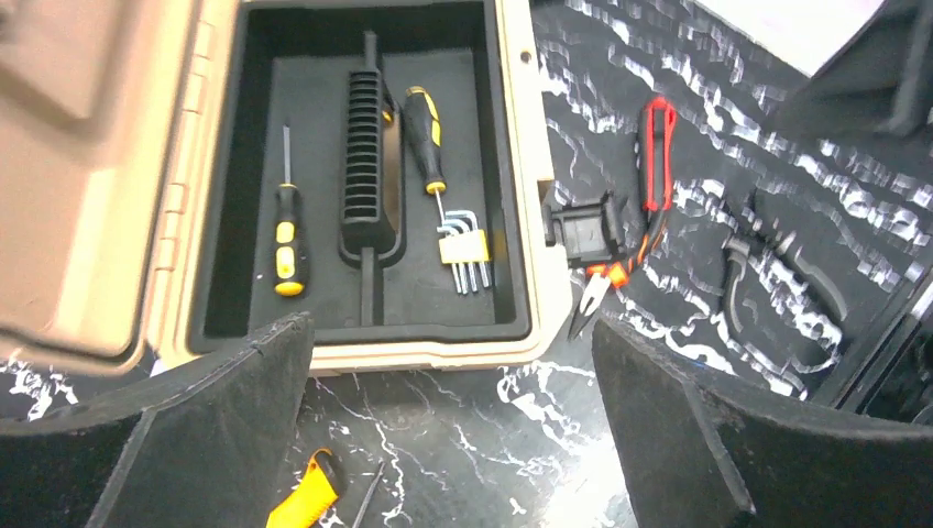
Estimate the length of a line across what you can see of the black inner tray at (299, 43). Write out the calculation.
Actual span: about 20.0 cm
Edges: (213, 177), (511, 166)
Span in the image = sqrt((511 - 213)^2 + (177 - 166)^2) = 298 px
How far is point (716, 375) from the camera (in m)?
0.10
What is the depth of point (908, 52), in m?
0.24
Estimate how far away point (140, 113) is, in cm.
31.1
